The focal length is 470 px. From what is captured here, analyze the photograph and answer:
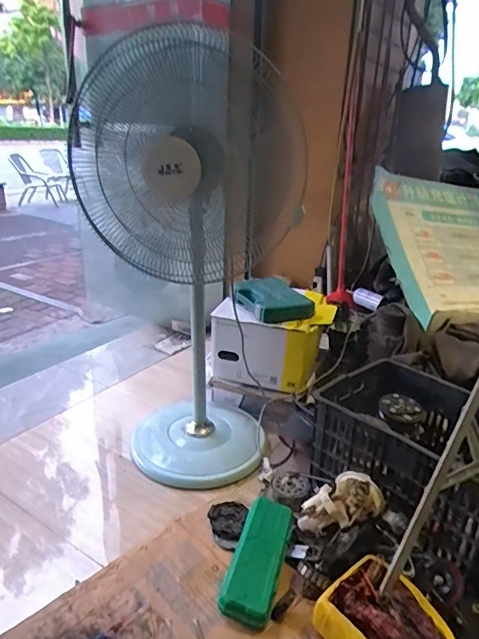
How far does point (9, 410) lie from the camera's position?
146.5cm

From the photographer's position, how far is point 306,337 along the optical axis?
137.7cm

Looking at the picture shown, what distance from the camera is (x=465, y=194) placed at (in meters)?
1.951

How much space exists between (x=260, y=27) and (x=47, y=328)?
167.6cm

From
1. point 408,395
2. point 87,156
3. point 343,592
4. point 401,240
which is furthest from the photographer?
point 401,240

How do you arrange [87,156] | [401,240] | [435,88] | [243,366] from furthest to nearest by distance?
[435,88] → [401,240] → [243,366] → [87,156]

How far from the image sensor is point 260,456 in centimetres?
132.6

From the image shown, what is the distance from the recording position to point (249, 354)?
142.5cm

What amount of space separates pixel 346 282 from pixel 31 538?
4.404 feet

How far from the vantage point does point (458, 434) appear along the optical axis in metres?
0.822

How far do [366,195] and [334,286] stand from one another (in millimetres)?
377

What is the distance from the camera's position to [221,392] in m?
1.542

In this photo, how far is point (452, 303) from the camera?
161.7 centimetres

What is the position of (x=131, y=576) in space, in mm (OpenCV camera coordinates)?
(-224, 533, 968)

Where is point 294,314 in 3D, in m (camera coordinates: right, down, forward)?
(0.169, -0.015, 1.425)

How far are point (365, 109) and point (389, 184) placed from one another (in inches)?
11.60

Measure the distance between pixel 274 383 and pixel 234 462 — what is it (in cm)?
27.4

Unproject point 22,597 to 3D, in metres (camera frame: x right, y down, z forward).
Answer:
(-0.432, 0.554, 0.930)

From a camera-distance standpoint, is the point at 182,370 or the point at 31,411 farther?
the point at 182,370

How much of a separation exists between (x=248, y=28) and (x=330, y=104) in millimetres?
423

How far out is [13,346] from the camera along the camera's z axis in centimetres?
211.7

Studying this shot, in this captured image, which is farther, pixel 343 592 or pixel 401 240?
pixel 401 240
